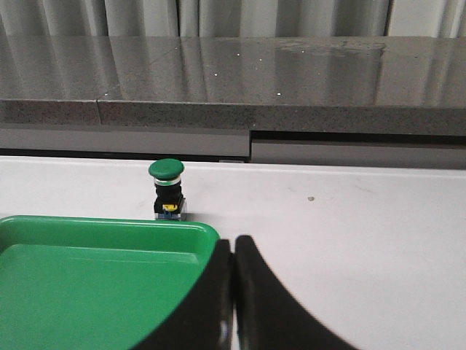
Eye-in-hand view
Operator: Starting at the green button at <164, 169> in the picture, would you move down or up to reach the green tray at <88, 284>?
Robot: down
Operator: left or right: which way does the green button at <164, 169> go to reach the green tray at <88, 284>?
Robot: left
